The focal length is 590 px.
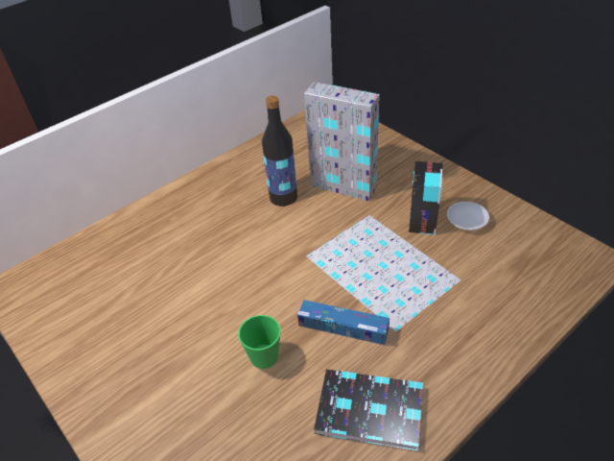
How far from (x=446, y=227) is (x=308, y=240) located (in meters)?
0.34

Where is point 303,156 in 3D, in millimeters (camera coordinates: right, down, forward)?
(-10, -214, 1696)

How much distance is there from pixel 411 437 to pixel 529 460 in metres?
0.98

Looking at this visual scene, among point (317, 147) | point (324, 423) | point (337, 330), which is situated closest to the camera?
point (324, 423)

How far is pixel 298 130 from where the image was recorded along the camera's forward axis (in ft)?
5.87

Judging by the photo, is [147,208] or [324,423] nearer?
[324,423]

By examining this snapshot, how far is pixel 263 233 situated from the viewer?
4.843 ft

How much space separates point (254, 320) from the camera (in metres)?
1.19

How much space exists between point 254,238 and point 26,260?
569 millimetres

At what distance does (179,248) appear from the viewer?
1457mm

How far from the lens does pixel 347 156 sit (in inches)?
57.74

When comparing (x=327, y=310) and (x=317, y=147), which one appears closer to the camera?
(x=327, y=310)

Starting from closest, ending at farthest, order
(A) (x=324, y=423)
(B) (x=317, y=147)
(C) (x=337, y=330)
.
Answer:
(A) (x=324, y=423) < (C) (x=337, y=330) < (B) (x=317, y=147)

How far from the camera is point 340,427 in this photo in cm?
107.6

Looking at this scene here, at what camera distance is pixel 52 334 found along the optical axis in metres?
1.29

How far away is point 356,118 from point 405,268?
36.8cm

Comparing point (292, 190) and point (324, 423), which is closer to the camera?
point (324, 423)

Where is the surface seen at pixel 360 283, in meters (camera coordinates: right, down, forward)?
(0.121, 0.121, 1.340)

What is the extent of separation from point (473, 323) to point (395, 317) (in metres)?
0.16

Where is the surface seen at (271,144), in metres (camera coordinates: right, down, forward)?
(-0.084, -0.206, 1.413)

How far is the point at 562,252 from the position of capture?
137.2 cm

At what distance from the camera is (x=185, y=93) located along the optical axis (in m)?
1.53

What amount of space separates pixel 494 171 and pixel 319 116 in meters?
1.66
